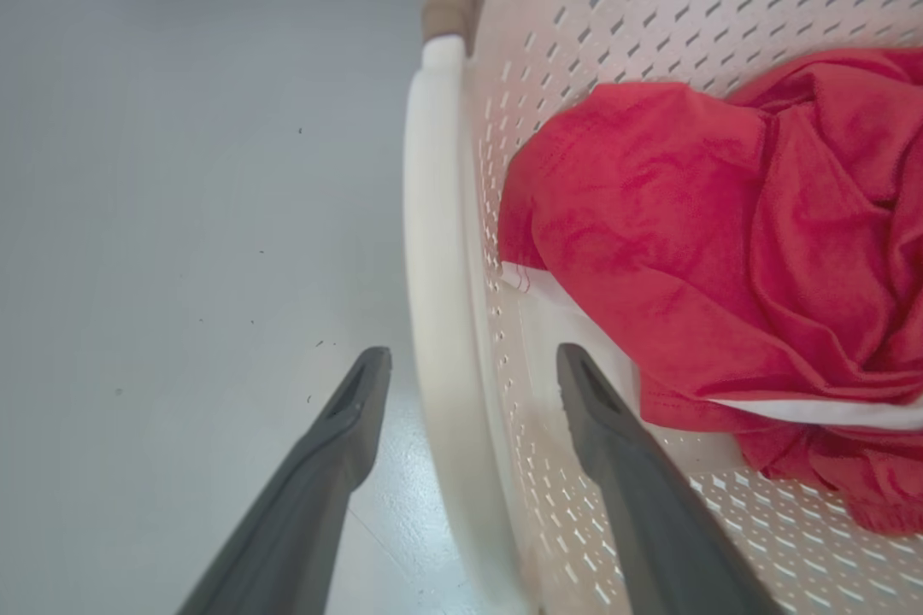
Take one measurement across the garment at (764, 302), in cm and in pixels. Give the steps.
Actual size ≈ 18.0 cm
Edges: (764, 76), (764, 471)
Size in the image = 471 − 76 = 395 px
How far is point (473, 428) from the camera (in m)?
0.08
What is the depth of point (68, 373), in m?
0.23
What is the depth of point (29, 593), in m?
0.23
